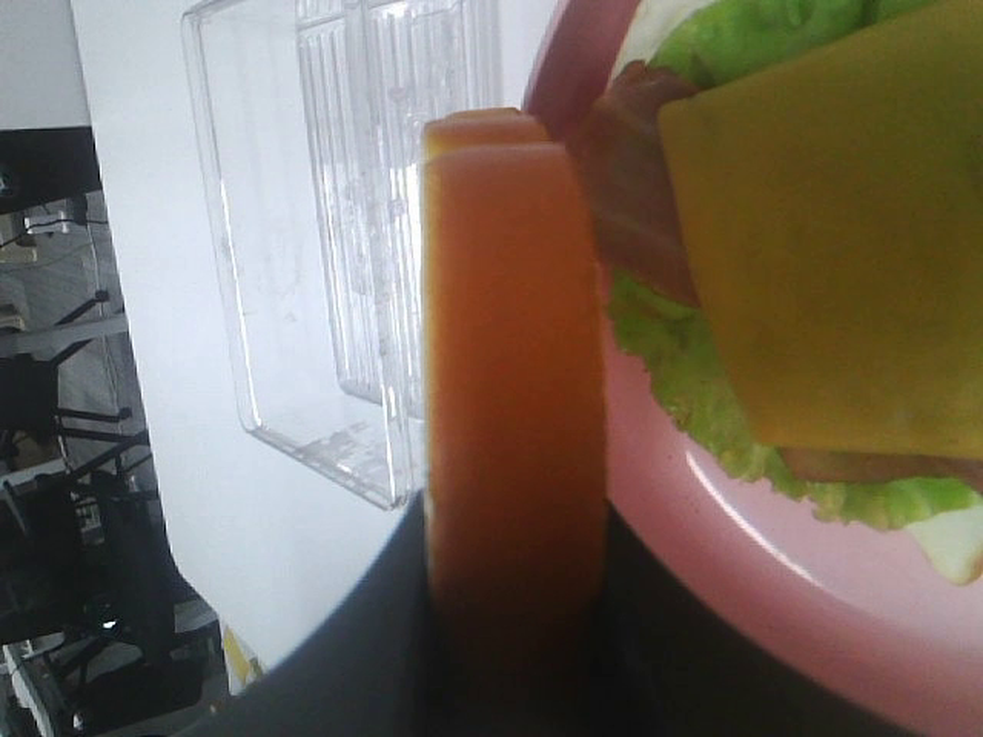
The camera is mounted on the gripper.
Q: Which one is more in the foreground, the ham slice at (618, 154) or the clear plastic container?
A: The ham slice
